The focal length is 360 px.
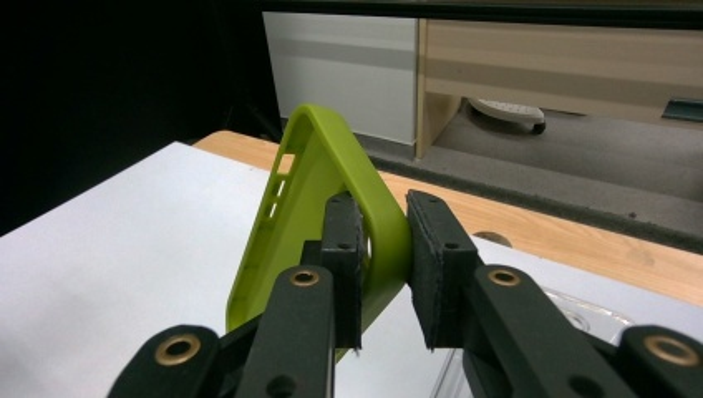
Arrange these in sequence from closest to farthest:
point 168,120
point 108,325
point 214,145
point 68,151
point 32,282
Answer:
point 108,325 < point 32,282 < point 214,145 < point 68,151 < point 168,120

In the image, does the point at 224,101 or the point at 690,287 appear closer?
the point at 690,287

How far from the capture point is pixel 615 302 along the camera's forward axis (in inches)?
12.74

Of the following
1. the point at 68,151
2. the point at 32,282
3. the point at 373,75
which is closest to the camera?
the point at 32,282

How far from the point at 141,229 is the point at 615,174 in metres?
1.69

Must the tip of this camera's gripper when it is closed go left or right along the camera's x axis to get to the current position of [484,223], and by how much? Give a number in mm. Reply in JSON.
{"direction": "right", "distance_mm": 159}

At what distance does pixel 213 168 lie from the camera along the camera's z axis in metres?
0.57

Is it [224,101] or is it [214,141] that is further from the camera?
[224,101]

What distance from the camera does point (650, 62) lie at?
103.6 centimetres

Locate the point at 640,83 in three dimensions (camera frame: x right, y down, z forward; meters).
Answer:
(0.875, -0.346, 1.077)

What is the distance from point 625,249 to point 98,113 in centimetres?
140.8

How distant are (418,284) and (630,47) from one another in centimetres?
132.3

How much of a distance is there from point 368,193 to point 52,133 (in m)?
1.33

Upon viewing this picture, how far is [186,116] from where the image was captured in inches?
57.62

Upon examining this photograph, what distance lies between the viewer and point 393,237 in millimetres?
92

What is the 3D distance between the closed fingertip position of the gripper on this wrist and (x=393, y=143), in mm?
1606

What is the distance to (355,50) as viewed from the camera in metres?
1.49

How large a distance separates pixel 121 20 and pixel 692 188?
2.13 meters

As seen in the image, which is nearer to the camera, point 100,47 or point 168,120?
point 100,47

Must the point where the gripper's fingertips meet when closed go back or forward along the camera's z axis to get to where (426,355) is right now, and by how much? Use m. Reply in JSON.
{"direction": "forward", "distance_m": 0.188}

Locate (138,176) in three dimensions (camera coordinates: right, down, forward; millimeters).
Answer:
(-336, -34, 567)

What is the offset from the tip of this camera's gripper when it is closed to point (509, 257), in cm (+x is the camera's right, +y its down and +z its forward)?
(15.7, 5.6, 26.3)

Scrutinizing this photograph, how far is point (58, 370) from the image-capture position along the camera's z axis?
0.32m

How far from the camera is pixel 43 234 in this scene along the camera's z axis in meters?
0.47

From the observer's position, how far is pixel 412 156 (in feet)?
5.54

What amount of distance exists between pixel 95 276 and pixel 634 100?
4.670 ft

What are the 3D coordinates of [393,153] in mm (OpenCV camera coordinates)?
(206, -214, 1721)
